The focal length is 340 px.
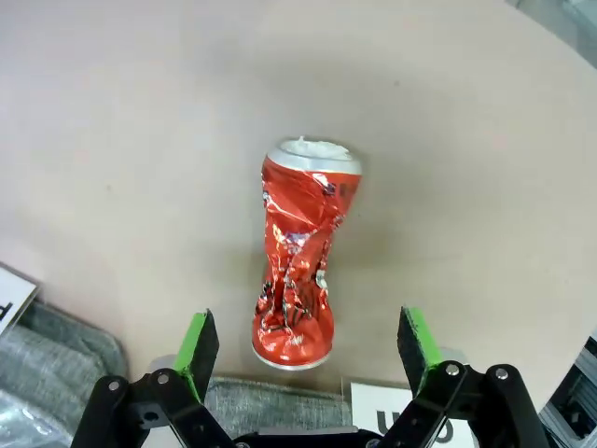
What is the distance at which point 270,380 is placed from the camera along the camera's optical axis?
0.839ft

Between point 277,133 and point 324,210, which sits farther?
point 277,133

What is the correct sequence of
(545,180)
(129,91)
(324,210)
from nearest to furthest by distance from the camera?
(324,210) < (129,91) < (545,180)

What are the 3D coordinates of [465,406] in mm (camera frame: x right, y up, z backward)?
(71, -75, -119)

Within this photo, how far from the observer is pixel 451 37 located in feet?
0.602

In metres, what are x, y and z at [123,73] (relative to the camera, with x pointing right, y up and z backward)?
(-0.116, 0.104, -0.186)

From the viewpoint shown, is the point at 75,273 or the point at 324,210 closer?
the point at 324,210

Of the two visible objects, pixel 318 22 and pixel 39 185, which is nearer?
pixel 318 22

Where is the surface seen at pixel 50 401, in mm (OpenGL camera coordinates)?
(-169, -116, -164)

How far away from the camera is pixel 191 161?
0.205 meters

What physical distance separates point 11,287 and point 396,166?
0.325 metres

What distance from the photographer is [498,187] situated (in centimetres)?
21.3

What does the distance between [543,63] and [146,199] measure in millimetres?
305

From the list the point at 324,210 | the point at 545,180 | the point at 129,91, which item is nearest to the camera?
the point at 324,210

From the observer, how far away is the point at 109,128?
196 mm

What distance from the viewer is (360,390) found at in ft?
0.808

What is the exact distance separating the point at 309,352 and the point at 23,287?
247 millimetres

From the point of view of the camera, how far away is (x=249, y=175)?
209 mm

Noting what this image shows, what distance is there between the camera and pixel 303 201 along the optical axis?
0.542 ft

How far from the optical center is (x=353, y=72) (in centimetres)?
19.1

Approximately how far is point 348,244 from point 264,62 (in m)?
0.128

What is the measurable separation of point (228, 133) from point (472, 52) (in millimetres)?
172

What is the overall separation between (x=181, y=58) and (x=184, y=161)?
0.067m
